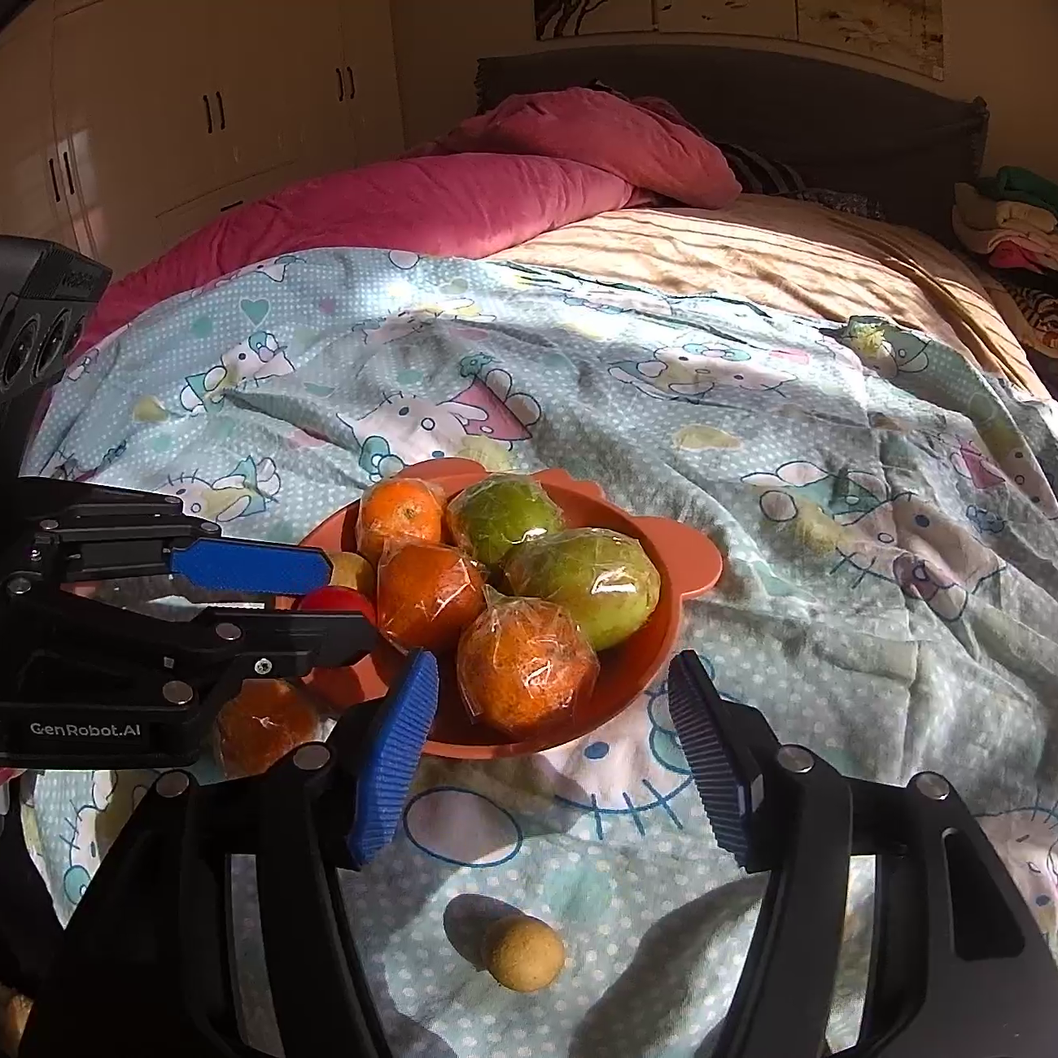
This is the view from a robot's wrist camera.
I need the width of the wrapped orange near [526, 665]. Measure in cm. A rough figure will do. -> Approximately 4 centimetres.
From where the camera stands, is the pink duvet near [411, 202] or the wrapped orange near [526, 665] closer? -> The wrapped orange.
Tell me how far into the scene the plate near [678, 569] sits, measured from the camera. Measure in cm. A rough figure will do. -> Approximately 17 centimetres.
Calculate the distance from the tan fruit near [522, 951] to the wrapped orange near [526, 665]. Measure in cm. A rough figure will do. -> Approximately 8 centimetres.
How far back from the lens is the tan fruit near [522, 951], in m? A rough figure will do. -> Approximately 0.10 metres.
